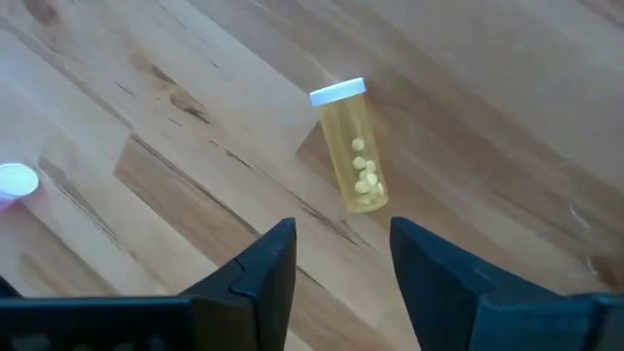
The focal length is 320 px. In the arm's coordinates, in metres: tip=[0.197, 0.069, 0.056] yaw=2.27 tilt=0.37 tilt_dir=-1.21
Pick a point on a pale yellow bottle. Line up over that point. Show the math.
Pale yellow bottle: pixel (338, 98)
Going straight down, the gripper lands at: (380, 183)
Gap right in the image: about -0.023 m
Gap up in the image: about 0.044 m
Image right, in the arm's axes = (cos(yaw), sin(yaw)) = (cos(2.27), sin(2.27)) = (-0.644, 0.765)
Image up, in the arm's axes = (-sin(yaw), cos(yaw)) = (-0.765, -0.644)
Move = gap right * image right + gap up * image up = -0.023 * (-0.644, 0.765) + 0.044 * (-0.765, -0.644) = (-0.019, -0.046) m
Target = tip + move = (0.197, 0.069) + (-0.019, -0.046) = (0.178, 0.023) m
Distance to move = sqrt((-0.019)^2 + (-0.046)^2) = 0.050 m
Lined up already (within 0.02 m)? 0.050 >= 0.02, so no
